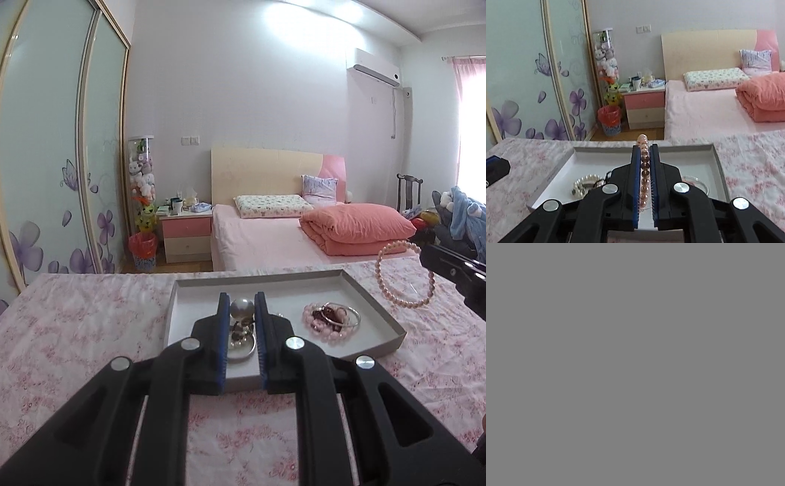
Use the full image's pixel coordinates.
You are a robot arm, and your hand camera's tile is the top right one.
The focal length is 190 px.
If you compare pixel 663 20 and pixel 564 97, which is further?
pixel 663 20

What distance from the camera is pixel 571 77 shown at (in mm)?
1839

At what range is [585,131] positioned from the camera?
81.63 inches

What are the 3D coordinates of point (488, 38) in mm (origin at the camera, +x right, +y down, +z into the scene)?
(-906, -468, 824)

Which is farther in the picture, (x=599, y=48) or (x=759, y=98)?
(x=599, y=48)

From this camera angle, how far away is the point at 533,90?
1304 millimetres

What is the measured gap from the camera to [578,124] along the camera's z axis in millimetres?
1934

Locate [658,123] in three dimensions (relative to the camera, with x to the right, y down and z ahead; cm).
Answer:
(25.7, 1.8, 213.0)

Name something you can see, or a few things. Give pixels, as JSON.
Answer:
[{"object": "pink bracelet", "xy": [645, 174]}]

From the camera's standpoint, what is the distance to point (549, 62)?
148.8cm

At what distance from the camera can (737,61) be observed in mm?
1948

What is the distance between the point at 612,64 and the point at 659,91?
63.4 cm

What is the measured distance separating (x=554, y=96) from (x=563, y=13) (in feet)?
2.827

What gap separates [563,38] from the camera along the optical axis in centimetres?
165.2

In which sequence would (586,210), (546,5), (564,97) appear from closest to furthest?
1. (586,210)
2. (546,5)
3. (564,97)

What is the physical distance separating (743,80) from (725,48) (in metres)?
0.544

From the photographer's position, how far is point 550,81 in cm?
150.4

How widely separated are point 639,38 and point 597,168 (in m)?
2.031
